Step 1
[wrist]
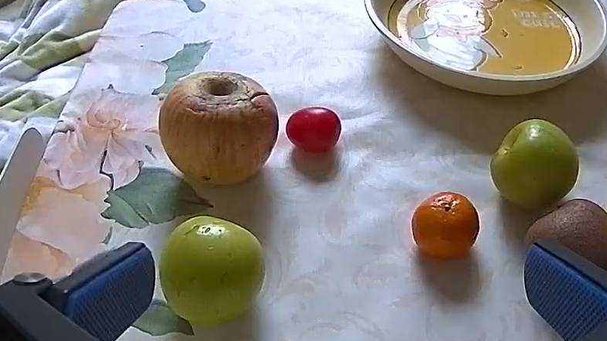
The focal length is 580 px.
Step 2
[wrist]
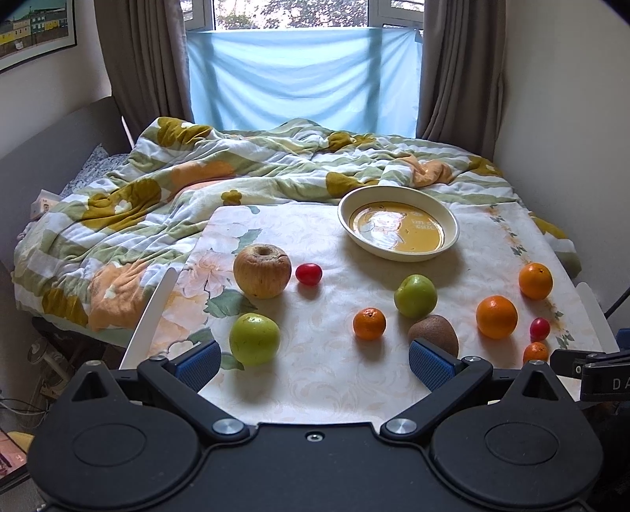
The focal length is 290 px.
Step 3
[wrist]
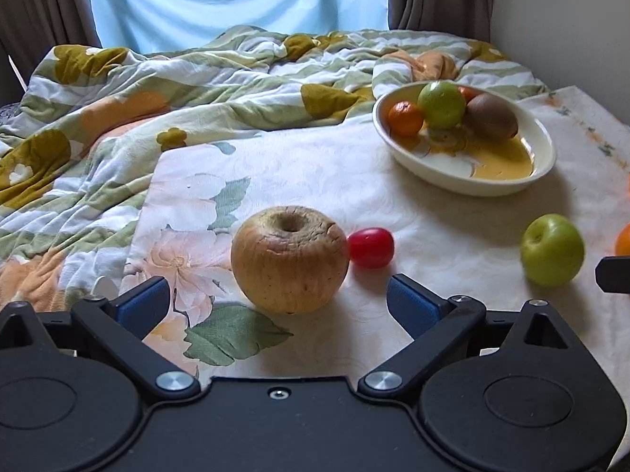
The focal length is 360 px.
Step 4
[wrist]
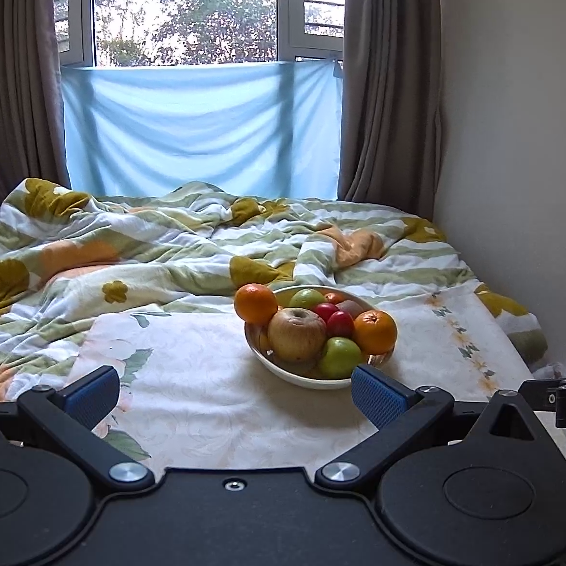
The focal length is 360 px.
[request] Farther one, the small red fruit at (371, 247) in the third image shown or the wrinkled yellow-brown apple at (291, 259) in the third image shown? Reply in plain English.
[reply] The more distant is the small red fruit.
